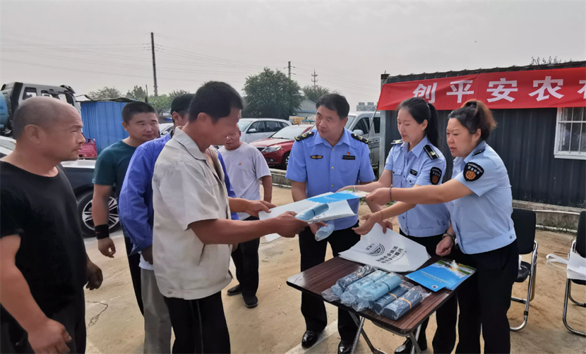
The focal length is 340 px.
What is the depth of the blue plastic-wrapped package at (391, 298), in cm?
144.0
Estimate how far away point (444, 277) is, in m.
1.694
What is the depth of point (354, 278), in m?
1.617
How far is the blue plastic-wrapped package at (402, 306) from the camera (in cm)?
139.9
